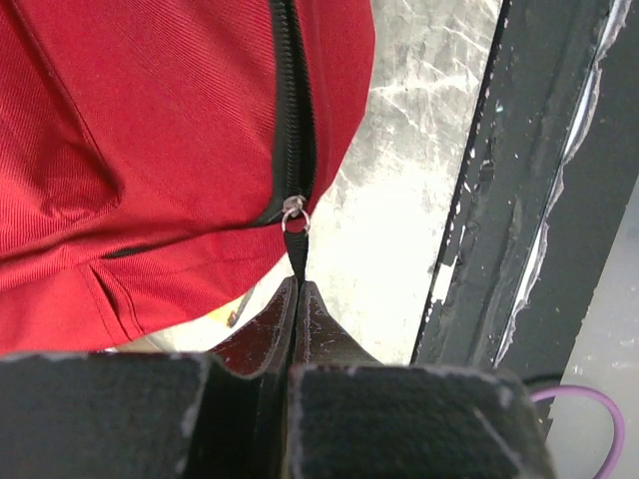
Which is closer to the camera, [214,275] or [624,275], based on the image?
[214,275]

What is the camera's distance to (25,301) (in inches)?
9.44

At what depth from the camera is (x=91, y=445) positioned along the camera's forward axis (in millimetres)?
29

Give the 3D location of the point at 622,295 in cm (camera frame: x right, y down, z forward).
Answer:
(22.7, 4.0, 28.8)

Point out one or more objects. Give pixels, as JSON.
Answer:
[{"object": "small metal ring", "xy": [295, 211]}]

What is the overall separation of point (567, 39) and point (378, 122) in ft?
0.41

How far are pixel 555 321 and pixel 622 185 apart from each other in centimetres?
10.7

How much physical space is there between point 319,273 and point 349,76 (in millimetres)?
140

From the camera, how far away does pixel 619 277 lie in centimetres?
28.4

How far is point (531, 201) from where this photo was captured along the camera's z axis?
270 millimetres

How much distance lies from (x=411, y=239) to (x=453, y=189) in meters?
0.04

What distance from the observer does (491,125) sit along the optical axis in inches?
10.14

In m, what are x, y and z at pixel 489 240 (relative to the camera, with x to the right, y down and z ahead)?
(0.123, -0.001, 0.279)

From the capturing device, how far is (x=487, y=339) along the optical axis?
11.75 inches

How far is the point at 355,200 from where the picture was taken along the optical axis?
273 mm

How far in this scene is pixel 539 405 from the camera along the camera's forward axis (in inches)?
12.34

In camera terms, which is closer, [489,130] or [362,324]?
[489,130]

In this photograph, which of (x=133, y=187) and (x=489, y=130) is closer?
(x=133, y=187)
